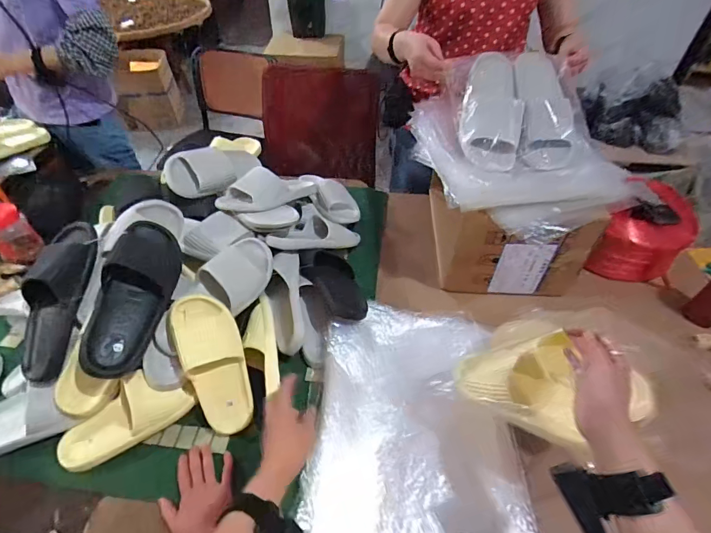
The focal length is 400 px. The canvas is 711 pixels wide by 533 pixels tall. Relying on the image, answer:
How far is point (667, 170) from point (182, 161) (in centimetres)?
137.9

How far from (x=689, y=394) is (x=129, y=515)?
101.2 cm

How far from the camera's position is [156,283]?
0.667 metres

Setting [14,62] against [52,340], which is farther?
[14,62]

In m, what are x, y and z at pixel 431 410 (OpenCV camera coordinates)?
(0.129, 0.245, 0.677)

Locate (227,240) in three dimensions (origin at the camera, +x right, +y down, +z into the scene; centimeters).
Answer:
(-25.3, -5.2, 78.8)

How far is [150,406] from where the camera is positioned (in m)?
0.676

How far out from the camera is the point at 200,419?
2.324 feet

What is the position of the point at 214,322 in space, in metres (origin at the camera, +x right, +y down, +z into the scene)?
(-0.244, 0.097, 0.690)

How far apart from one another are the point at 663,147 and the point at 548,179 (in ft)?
4.667

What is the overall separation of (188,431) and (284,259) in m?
0.366

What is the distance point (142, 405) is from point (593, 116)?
2400mm

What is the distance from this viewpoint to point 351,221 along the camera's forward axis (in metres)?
1.005

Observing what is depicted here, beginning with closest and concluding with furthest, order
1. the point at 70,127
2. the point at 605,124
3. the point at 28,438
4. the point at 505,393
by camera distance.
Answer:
1. the point at 505,393
2. the point at 28,438
3. the point at 70,127
4. the point at 605,124

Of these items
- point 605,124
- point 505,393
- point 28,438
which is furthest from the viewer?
point 605,124

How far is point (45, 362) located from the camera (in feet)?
2.128

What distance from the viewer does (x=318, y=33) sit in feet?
6.918

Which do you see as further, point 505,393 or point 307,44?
point 307,44

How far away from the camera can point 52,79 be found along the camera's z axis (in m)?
1.041

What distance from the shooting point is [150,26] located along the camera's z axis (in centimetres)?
232.4

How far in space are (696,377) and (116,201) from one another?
1.301 meters

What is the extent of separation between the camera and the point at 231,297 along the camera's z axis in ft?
2.343

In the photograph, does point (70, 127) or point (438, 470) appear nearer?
point (438, 470)
